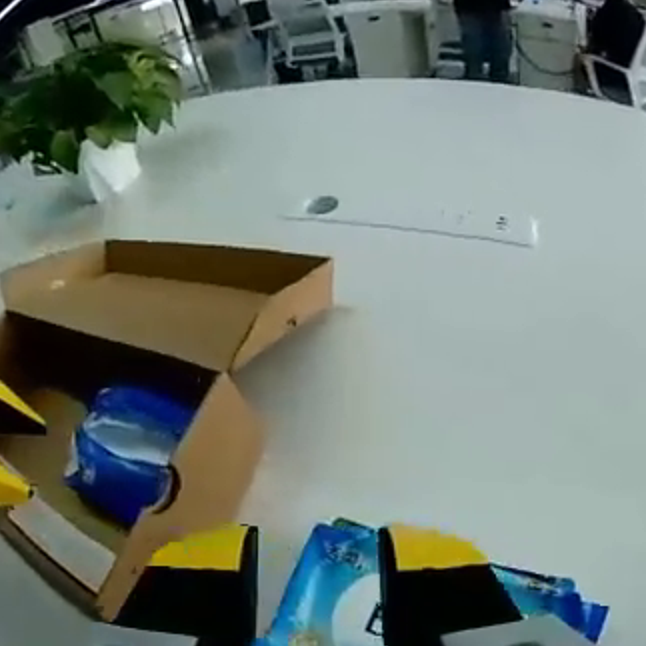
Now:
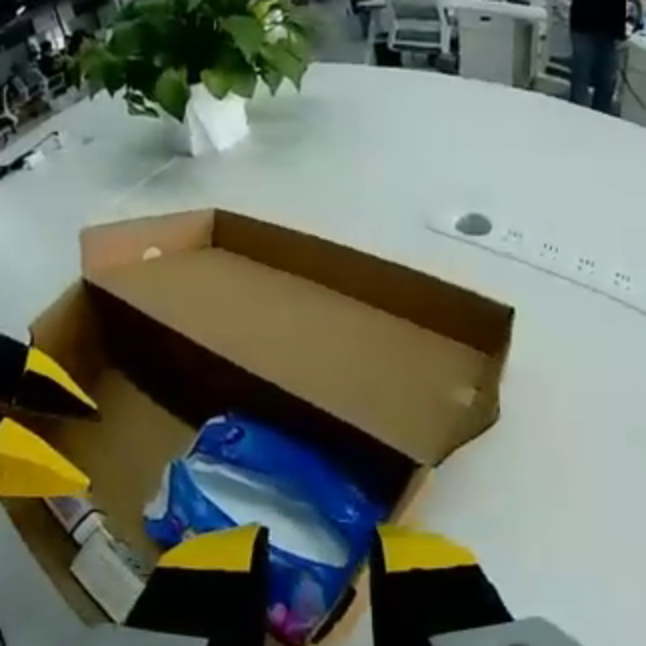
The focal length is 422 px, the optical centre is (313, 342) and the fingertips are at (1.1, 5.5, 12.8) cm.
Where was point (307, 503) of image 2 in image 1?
[164, 431]
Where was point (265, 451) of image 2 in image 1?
[131, 399]
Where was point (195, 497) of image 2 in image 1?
[93, 448]
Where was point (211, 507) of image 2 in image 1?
[104, 452]
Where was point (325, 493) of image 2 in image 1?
[173, 418]
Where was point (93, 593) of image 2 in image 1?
[39, 544]
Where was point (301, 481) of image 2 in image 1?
[158, 415]
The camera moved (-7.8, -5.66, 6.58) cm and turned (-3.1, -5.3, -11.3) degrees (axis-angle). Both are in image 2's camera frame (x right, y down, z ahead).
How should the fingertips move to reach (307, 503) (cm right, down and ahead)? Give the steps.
Match in image 1: (164, 431)
Lens distortion: small
Without the rotation = (164, 431) rotated by (3.1, 5.3, 11.3) degrees = (196, 379)
Shift in y = 379 - 503 = -124 px
Pixels from centre = 379 - 342 = 37 px
Depth = (focal length * move down - pixels from centre * move ahead) / shift = (422 * (-5.66) - 37 * 6.58) / (-124) = (-2388.52 - 243.46) / (-124) = -2631.98 / (-124) = 21.2 cm
Right of the camera ~ -0.3 cm
Down from the camera ~ 8.5 cm
From the fingertips = (right, down, depth) - fingertips = (-0.3, 8.5, 21.2) - (1.1, 5.5, 12.8) = (-1.4, 3.0, 8.4) cm
If I closed now, would that point be between the fingertips? no
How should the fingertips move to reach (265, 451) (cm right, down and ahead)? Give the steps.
Match in image 1: (131, 399)
Lens distortion: large, but it has little effect on this depth
Without the rotation = (131, 399) rotated by (3.1, 5.3, 11.3) degrees = (171, 343)
Shift in y = 343 - 451 = -108 px
Pixels from centre = 343 - 342 = 1 px
Depth = (focal length * move down - pixels from centre * move ahead) / shift = (422 * (-5.66) - 1 * 6.58) / (-108) = (-2388.52 - 6.58) / (-108) = -2395.1 / (-108) = 22.2 cm
Right of the camera ~ -2.6 cm
Down from the camera ~ 5.9 cm
From the fingertips = (right, down, depth) - fingertips = (-2.6, 5.9, 22.2) - (1.1, 5.5, 12.8) = (-3.7, 0.4, 9.4) cm
If I closed now, would that point be between the fingertips? no
